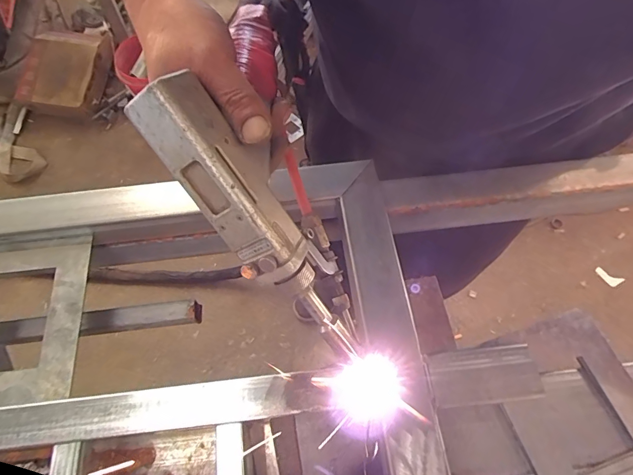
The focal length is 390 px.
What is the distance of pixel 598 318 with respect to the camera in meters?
1.300

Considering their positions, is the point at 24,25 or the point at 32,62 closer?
the point at 32,62

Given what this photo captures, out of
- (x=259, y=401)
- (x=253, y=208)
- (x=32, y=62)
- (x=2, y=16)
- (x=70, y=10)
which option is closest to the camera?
(x=253, y=208)

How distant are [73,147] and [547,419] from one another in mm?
1844

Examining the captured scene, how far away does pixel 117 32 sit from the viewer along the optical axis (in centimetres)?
154.2

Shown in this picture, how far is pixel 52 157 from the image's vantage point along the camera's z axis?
1568 millimetres

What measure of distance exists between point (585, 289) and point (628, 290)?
154mm

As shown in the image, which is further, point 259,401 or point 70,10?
point 70,10

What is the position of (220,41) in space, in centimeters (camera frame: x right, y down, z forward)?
(-5.8, -11.7, 23.2)

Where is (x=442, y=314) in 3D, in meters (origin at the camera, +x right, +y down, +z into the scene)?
(0.150, 0.093, 0.479)

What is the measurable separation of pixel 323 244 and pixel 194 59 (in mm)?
153

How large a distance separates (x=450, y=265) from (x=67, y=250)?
0.591 m

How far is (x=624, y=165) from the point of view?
436 millimetres

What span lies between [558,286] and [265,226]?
1378mm

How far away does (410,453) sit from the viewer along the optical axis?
0.274m

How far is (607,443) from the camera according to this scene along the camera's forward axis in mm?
351

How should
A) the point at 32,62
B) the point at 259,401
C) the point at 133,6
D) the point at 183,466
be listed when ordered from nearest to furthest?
1. the point at 133,6
2. the point at 259,401
3. the point at 183,466
4. the point at 32,62

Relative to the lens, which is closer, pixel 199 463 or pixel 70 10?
pixel 199 463

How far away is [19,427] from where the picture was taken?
276mm

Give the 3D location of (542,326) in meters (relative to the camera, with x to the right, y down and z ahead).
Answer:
(0.217, 0.086, 0.389)

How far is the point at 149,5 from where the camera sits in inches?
9.37

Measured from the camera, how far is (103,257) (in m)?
0.405
